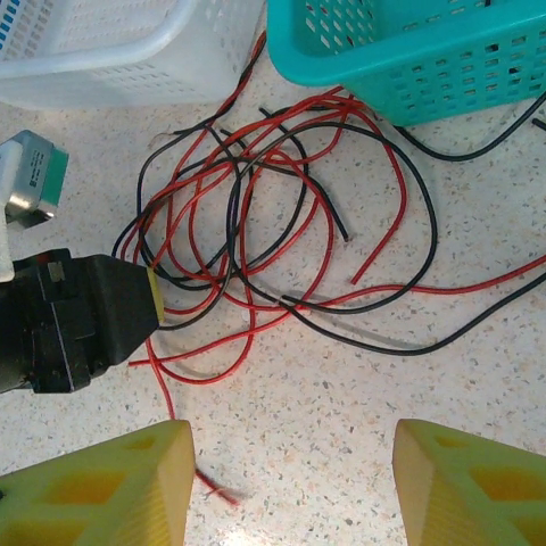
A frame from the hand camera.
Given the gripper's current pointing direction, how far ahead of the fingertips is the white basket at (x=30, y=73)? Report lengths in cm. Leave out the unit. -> 26.6
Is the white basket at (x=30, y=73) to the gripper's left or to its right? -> left
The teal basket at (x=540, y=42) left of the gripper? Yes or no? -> No.
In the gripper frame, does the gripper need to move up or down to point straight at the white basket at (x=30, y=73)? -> up
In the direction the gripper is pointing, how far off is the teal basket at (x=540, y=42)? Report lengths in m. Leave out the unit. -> 0.148
